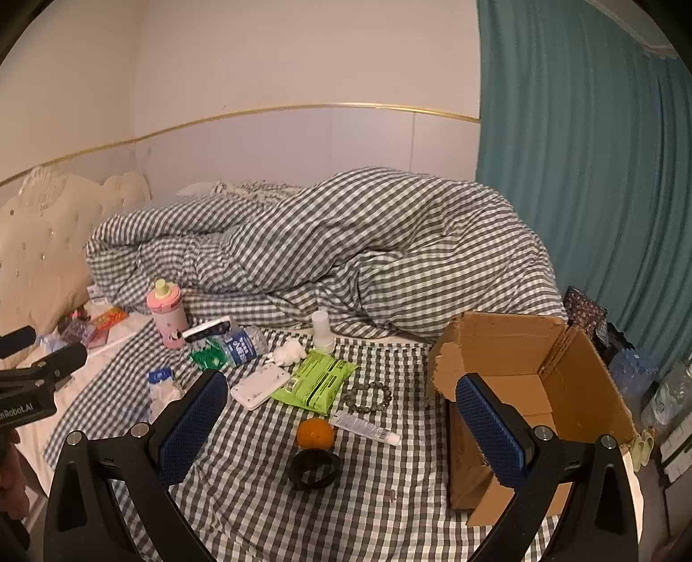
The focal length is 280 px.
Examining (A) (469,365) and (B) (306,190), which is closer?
(A) (469,365)

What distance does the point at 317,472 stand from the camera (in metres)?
0.33

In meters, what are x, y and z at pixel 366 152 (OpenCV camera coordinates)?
(0.102, -0.624, 1.233)

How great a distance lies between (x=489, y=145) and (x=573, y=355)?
1.19 m

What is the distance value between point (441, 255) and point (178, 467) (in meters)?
0.54

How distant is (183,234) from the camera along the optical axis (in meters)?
0.63

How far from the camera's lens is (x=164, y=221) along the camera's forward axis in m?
0.59

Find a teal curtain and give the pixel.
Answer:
(587,171)

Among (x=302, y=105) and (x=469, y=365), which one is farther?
(x=302, y=105)

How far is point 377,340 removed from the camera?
59.3 cm

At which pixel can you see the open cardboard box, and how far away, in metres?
(535, 395), 0.408 metres

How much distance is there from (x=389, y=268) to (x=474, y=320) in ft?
0.62

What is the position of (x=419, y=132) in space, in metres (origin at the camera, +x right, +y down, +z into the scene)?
(0.352, -0.713, 1.152)

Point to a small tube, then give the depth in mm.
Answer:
(365, 427), 391 mm

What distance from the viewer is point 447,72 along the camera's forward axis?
97.6 cm

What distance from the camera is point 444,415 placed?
39.7 centimetres

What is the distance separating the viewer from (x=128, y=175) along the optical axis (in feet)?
4.09

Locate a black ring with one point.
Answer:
(314,470)

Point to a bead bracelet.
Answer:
[367,397]

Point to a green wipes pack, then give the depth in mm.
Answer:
(314, 380), 453 mm

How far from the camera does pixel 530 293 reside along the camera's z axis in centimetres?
50.7

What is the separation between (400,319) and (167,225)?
613 mm

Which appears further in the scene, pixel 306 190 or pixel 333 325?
pixel 333 325
